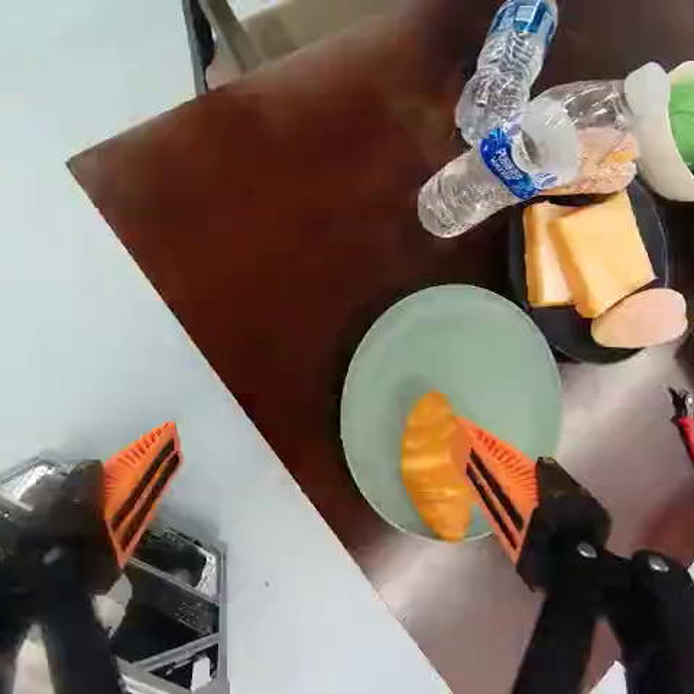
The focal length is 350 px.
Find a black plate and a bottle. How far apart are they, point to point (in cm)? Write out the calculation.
Black plate: pixel (567, 331), depth ≈ 40.2 cm
Bottle: pixel (496, 94), depth ≈ 32.9 cm
Difference across the image ≈ 25.2 cm
Depth difference = 40.2 - 32.9 = 7.3 cm
Distance = √(difference across the image² + depth difference²) = √(25.2² + 7.3²) = 26.2 cm
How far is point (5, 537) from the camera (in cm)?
60.6
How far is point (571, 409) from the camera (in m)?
0.413
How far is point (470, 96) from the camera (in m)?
0.344
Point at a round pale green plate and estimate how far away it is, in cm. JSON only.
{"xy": [457, 340], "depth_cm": 36.7}
